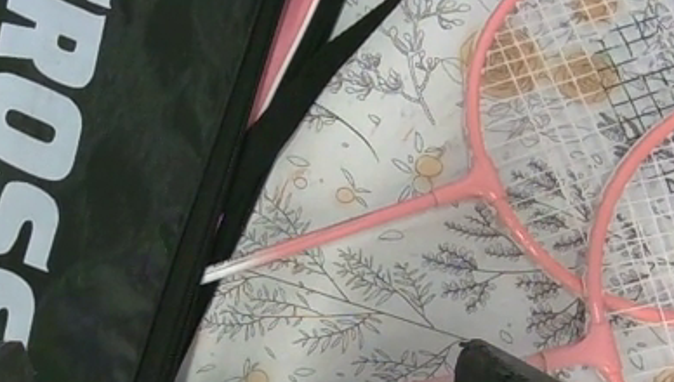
Query: between the spot at pixel (61, 344) and the spot at pixel (586, 176) which is further from camera
Result: spot at pixel (586, 176)
Query: Compare the depth of the spot at pixel (124, 365) and the spot at pixel (363, 283). Which is farther?
Result: spot at pixel (363, 283)
Query: What's the 3D distance the spot at pixel (124, 365) to the spot at pixel (363, 283) in cm?
Result: 11.6
Query: I'm checking: the spot at pixel (365, 120) further than 60 cm from the camera? Return a boolean.
Result: False
